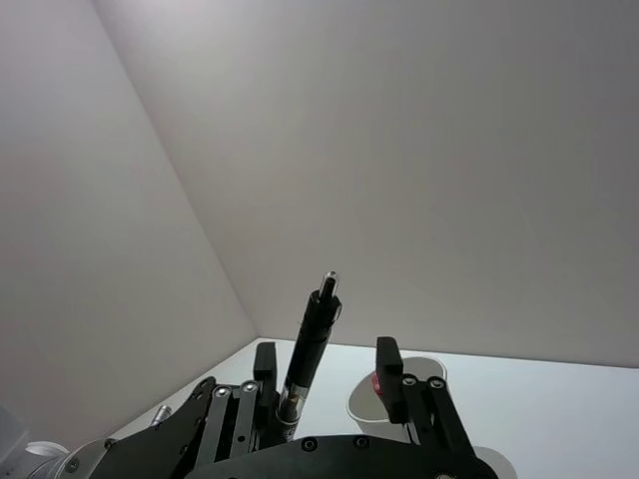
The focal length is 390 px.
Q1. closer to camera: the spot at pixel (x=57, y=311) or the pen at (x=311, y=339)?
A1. Pretty sure it's the pen at (x=311, y=339).

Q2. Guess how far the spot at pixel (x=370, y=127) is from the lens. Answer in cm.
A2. Estimated at 49.4 centimeters.

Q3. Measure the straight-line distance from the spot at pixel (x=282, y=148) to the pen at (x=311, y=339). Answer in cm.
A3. Around 53.2 centimeters.

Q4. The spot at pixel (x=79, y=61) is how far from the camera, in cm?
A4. 89.5 centimeters from the camera.

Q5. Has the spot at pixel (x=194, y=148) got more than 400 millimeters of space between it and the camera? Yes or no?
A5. Yes.

